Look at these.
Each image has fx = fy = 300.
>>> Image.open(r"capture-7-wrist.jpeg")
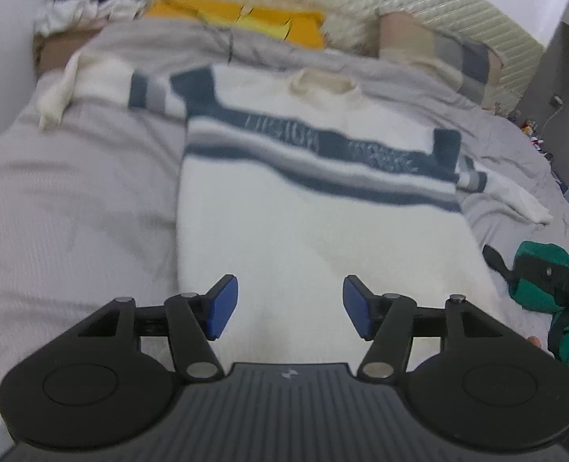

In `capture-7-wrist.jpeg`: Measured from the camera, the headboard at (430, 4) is 91cm away.
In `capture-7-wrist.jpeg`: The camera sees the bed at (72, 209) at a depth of 31cm.
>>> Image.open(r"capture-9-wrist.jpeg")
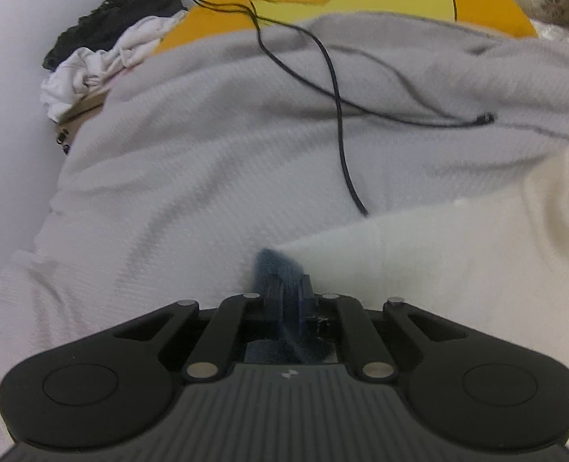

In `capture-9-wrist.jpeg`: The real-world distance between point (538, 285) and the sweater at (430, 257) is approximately 9cm.
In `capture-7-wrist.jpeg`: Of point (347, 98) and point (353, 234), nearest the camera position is point (353, 234).
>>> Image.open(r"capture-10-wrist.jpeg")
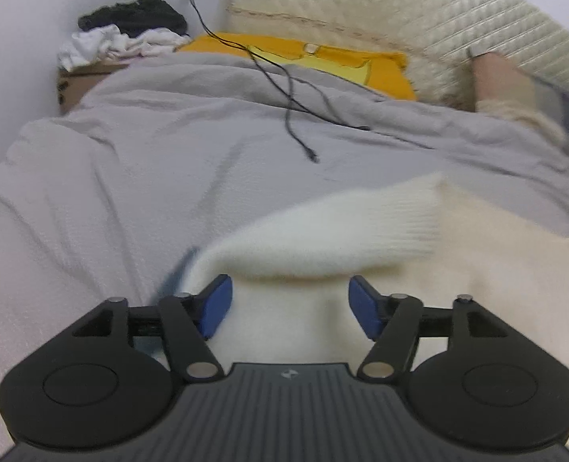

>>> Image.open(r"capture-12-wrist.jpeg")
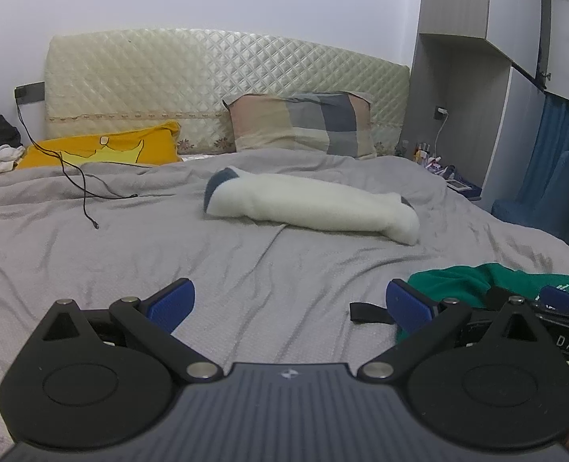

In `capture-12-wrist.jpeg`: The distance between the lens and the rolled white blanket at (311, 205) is 70cm.
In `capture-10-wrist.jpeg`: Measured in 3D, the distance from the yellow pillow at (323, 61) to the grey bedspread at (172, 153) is 51cm.
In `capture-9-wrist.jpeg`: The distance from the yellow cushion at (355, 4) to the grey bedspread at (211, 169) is 31cm.
